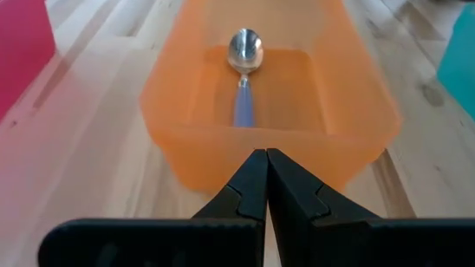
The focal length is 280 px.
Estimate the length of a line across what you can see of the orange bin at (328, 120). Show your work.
Real span ≈ 12.9 cm
Edge pixels: (145, 87), (381, 78)
Apparent span = sqrt((381 - 145)^2 + (87 - 78)^2) = 236 px
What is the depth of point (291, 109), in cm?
23.2
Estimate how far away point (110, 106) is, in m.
0.23
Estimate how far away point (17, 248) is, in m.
0.15
